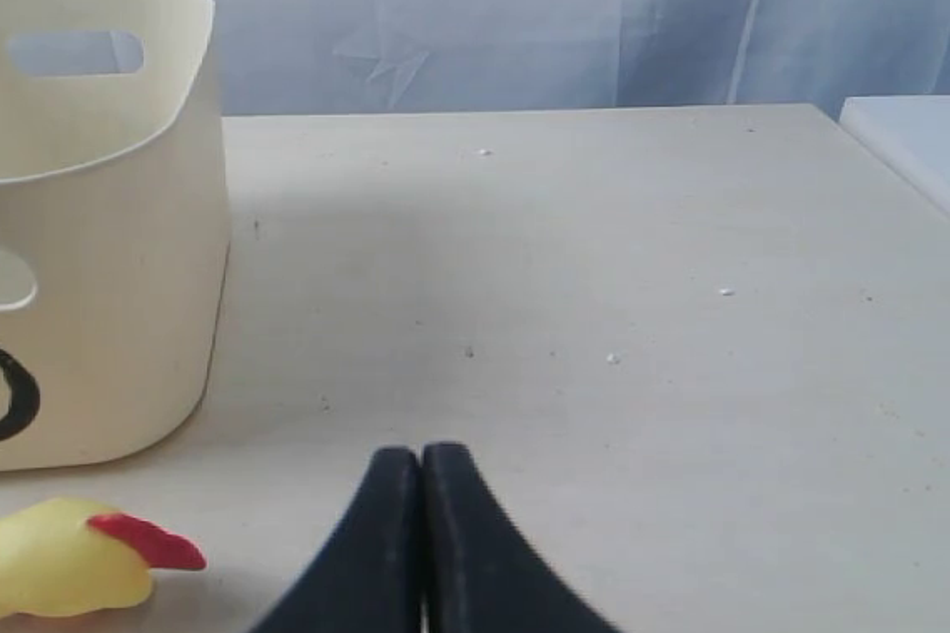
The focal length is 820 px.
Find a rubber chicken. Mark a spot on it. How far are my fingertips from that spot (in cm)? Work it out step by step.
Where the fingertips would meet: pixel (424, 515), depth ≈ 12.0 cm
Rubber chicken: pixel (65, 555), depth ≈ 27.6 cm
Ahead = object depth - fingertip depth = 27.6 - 12.0 = 15.6 cm
Right of the fingertips ≈ -11.7 cm
Down from the fingertips ≈ 5.7 cm
Distance = sqrt(ahead^2 + right^2 + down^2) = sqrt(15.6^2 + (-11.7)^2 + 5.7^2) = 20.3 cm
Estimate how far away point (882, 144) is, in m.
0.624
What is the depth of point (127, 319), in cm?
33.6
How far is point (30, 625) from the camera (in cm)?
30.1
